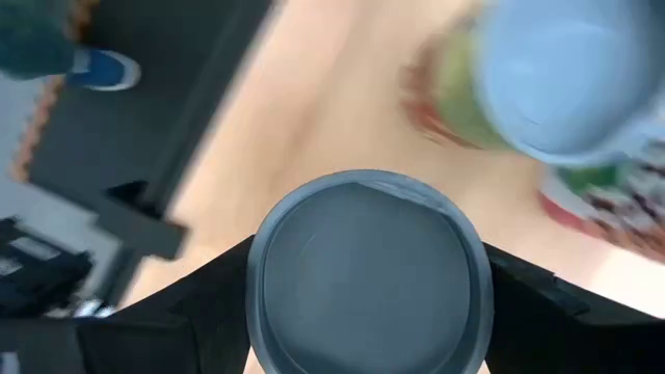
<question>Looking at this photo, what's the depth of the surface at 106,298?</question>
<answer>9.3 inches</answer>
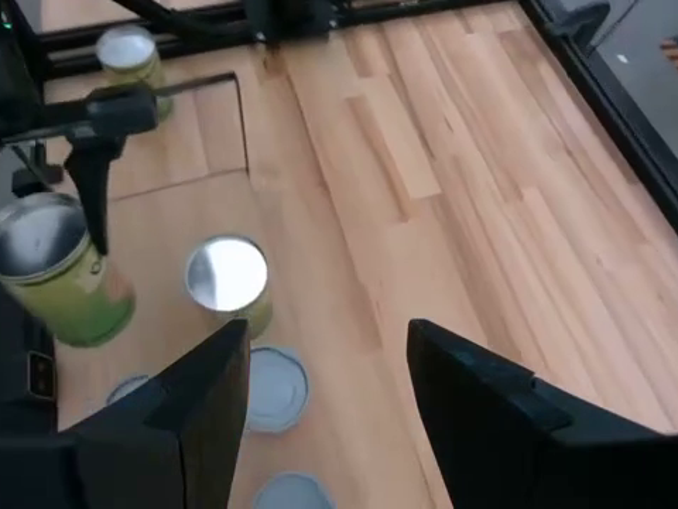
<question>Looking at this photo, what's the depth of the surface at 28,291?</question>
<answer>10.1 inches</answer>
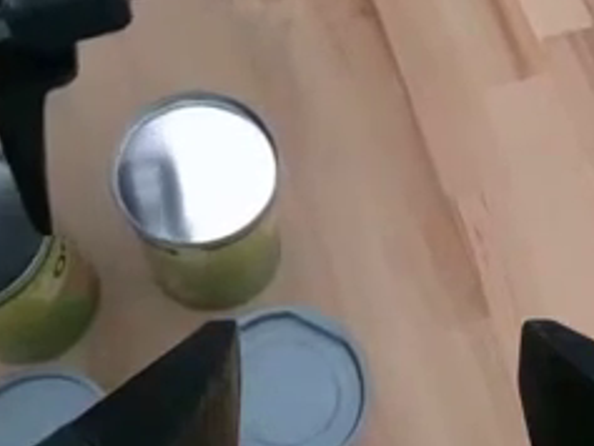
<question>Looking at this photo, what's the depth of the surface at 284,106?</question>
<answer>19.6 inches</answer>
